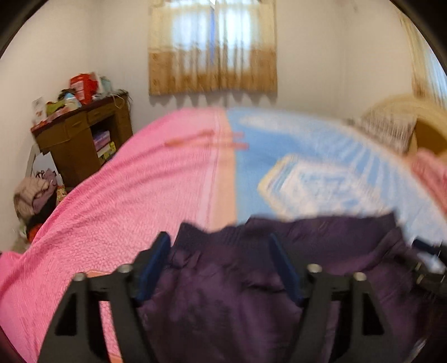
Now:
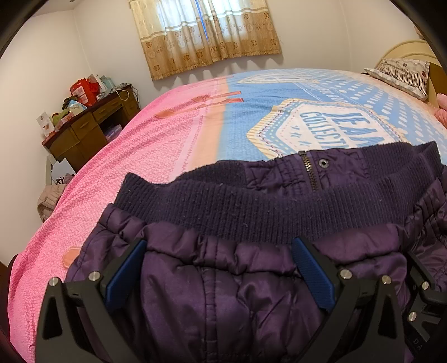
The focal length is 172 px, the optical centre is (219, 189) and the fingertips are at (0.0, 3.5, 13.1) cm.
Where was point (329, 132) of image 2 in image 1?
[321, 190]
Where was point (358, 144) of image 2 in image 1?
[342, 203]
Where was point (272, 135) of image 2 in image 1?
[278, 189]
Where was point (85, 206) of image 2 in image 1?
[102, 227]
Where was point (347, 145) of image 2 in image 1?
[334, 203]
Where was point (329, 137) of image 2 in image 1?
[321, 195]
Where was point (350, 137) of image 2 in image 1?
[336, 196]
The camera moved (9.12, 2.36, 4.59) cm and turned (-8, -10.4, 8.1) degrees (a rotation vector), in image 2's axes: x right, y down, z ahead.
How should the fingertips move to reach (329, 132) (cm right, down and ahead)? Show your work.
Match in image 1: (321, 190)
Lens distortion: large, but it mostly cancels out here
Without the rotation = (321, 190) rotated by (8, 10.4, -8.1) degrees = (368, 145)
Disparity in x = 368 - 329 = 39 px
Pixels from centre = 368 - 219 = 149 px
Depth = (focal length * move right - pixels from centre * move ahead) / disparity = (172 * 9.12 - 149 * 4.59) / 39 = (1568.64 - 683.91) / 39 = 884.73 / 39 = 22.7 cm
Right of the camera: about 18.0 cm
Down from the camera: about -9.3 cm
Offset = (right, down, depth) - fingertips = (18.0, -9.3, 22.7) - (0.0, 3.5, 13.1) = (18.0, -12.8, 9.6) cm
Is that point where the fingertips would close? no
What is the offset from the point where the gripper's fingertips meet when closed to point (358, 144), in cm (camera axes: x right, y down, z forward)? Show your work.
Match in image 1: (342, 203)
Lens distortion: large, but it mostly cancels out here
Without the rotation = (342, 203) rotated by (8, 10.4, -8.1) degrees = (397, 156)
Disparity in x = 397 - 358 = 39 px
Pixels from centre = 397 - 219 = 178 px
Depth = (focal length * move right - pixels from centre * move ahead) / disparity = (172 * 9.12 - 178 * 4.59) / 39 = (1568.64 - 817.02) / 39 = 751.62 / 39 = 19.3 cm
Right of the camera: about 21.5 cm
Down from the camera: about -7.0 cm
Offset = (right, down, depth) - fingertips = (21.5, -7.0, 19.3) - (0.0, 3.5, 13.1) = (21.5, -10.5, 6.2) cm
Is that point where the fingertips would close? no
